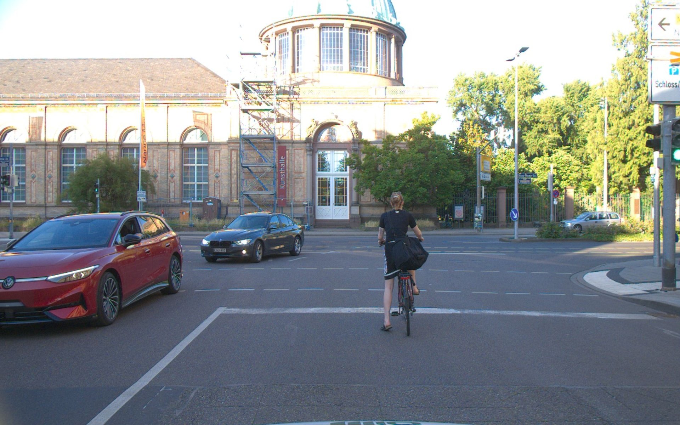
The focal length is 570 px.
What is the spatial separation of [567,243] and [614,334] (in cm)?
1912

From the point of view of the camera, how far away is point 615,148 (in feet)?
149

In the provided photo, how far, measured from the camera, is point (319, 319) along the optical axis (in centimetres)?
816

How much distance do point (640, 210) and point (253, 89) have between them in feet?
109

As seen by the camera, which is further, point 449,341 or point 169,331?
point 169,331

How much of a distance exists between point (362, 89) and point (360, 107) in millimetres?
1378

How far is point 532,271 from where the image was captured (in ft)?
51.0

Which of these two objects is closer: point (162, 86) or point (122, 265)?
point (122, 265)

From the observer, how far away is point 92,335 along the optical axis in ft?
24.2

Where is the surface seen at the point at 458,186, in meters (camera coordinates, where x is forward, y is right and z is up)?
(48.30, 9.57, 1.78)

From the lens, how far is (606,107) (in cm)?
4630

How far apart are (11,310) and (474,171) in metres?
43.8

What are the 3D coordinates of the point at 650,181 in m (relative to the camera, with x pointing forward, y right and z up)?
(46.32, 24.70, 2.16)

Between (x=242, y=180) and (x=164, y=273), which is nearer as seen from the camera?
(x=164, y=273)

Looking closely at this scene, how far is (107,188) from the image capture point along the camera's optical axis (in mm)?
42864

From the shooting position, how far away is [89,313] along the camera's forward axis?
7.59 metres

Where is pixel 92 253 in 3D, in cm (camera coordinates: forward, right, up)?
(810, -358, -60)

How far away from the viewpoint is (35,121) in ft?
151

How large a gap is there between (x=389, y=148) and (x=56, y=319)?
3477 centimetres

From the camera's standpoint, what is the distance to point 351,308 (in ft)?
29.6

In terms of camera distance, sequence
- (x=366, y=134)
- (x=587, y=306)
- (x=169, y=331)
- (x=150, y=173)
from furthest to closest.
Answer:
(x=366, y=134) → (x=150, y=173) → (x=587, y=306) → (x=169, y=331)

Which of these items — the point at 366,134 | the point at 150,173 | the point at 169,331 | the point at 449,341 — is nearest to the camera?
the point at 449,341

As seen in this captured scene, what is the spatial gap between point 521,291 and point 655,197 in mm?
41780
